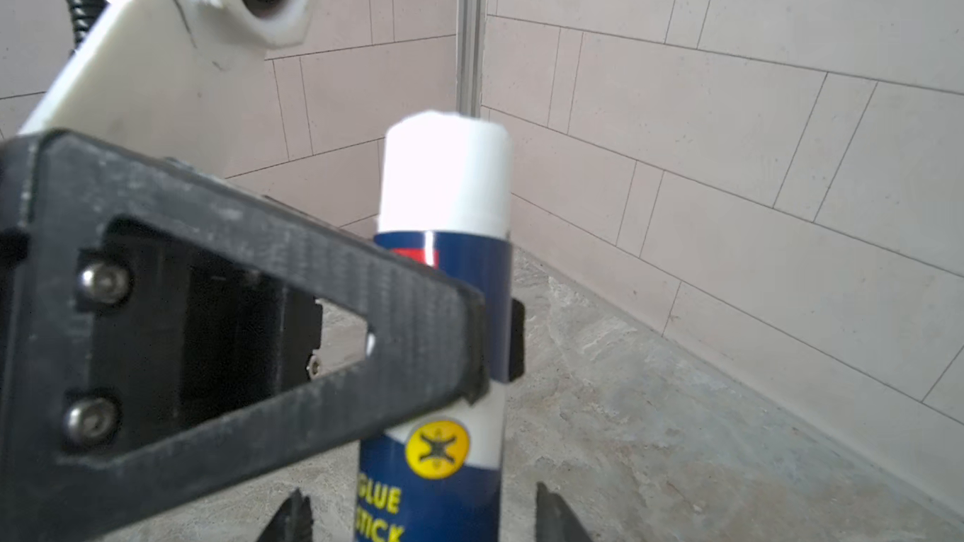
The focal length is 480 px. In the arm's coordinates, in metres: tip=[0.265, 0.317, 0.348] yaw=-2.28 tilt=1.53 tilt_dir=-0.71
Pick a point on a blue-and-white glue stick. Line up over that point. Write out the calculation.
Blue-and-white glue stick: at (429, 476)
Spot straight below the gripper: (416, 525)
Error right in the image ≈ 0.003 m
Error up in the image ≈ -0.011 m, ignoring height (the point only appears above the landing spot because of the viewpoint)
Image right, in the arm's axes = (cos(yaw), sin(yaw)) = (cos(-2.28), sin(-2.28)) = (-0.651, -0.759)
Image up, in the arm's axes = (-sin(yaw), cos(yaw)) = (0.759, -0.651)
Move = error right × image right + error up × image up = 0.003 × (-0.651, -0.759) + (-0.011) × (0.759, -0.651) = (-0.010, 0.005) m
Target = tip + move = (0.265, 0.317) + (-0.010, 0.005) = (0.255, 0.322) m
Length of the move = √((-0.010)² + 0.005²) = 0.011 m
Already lined up (within 0.02 m)? 0.011 < 0.02, so yes
